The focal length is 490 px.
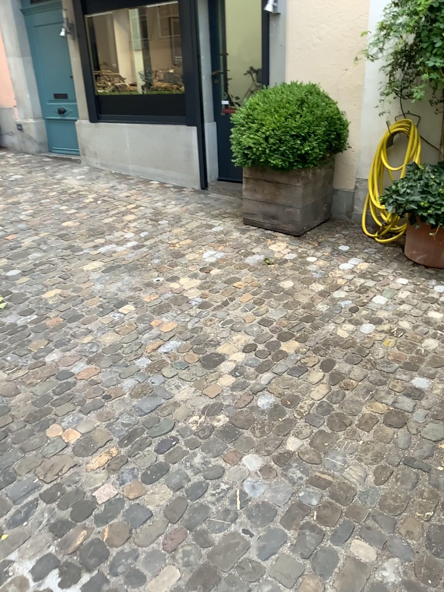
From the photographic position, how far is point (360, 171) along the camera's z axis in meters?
4.24

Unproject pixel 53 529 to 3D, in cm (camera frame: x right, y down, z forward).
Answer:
(-57, 81, 167)

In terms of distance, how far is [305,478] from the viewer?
1844 mm

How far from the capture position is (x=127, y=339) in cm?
273

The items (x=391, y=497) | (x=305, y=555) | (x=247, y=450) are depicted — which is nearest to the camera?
(x=305, y=555)

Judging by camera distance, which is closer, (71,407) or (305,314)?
(71,407)

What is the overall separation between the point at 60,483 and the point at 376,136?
3.56 m

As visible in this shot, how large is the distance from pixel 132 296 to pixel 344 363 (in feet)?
4.70

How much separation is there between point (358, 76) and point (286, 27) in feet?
2.75

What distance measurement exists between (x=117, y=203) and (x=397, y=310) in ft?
10.1

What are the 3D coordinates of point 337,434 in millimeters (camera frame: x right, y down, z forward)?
(486, 605, 2049)

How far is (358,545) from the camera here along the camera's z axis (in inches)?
62.7

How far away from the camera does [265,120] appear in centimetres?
374

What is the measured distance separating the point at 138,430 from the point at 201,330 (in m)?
0.84

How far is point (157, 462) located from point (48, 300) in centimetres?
162

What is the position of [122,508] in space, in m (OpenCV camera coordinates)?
(-0.35, 0.78, 1.74)

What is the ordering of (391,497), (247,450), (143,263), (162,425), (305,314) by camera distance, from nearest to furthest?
(391,497), (247,450), (162,425), (305,314), (143,263)

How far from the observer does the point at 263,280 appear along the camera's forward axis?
11.2 feet

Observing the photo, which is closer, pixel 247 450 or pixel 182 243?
pixel 247 450

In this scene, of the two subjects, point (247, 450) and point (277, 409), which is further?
point (277, 409)

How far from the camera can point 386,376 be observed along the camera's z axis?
239cm

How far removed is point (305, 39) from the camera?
420 centimetres

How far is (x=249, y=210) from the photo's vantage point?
4.38 m
